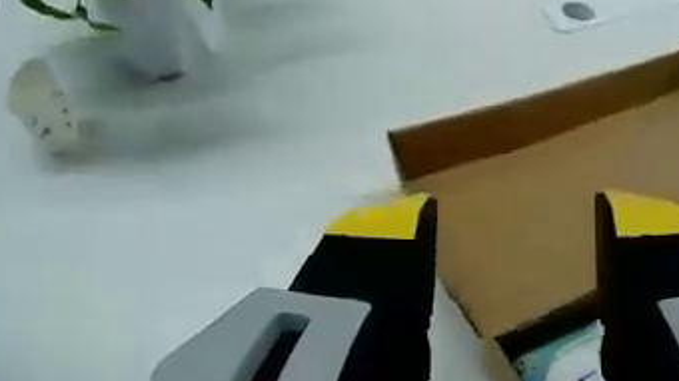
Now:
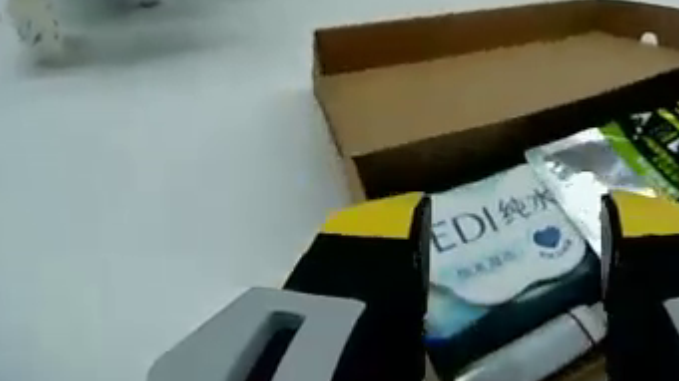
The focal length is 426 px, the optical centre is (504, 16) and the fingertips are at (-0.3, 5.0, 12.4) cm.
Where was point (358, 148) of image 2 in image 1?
[499, 324]
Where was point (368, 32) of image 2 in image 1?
[445, 128]
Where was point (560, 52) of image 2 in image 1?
[653, 121]
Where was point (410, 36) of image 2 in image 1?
[490, 125]
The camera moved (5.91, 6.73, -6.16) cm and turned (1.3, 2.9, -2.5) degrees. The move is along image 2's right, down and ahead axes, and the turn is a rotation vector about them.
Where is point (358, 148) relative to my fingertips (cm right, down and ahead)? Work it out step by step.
In image 1: (499, 324)
Lens distortion: too large to triangulate
Estimated depth ≈ 20.8 cm
Right of the camera ≈ -7.7 cm
Down from the camera ≈ 7.0 cm
Offset = (right, down, depth) - fingertips = (-7.7, 7.0, 20.8) - (-0.3, 5.0, 12.4) = (-7.4, 2.0, 8.4) cm
Between the fingers? no
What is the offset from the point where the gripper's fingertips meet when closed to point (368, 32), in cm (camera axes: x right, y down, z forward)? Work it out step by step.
In image 1: (445, 128)
Lens distortion: small
Corrected for the turn = (445, 128) rotated by (-1.3, -2.9, 2.5) degrees = (417, 136)
Shift in y = 136 - 32 = 104 px
Pixels from centre = 136 - 16 = 120 px
Depth = (focal length × move down - pixels from centre × move ahead) / shift = (426 × 6.73 - 120 × (-6.16)) / 104 = (2866.98 - (-739.2)) / 104 = 3606.18 / 104 = 34.7 cm
Right of the camera ≈ -11.5 cm
Down from the camera ≈ 1.4 cm
Offset = (right, down, depth) - fingertips = (-11.5, 1.4, 34.7) - (-0.3, 5.0, 12.4) = (-11.2, -3.6, 22.3) cm
Between the fingers? no
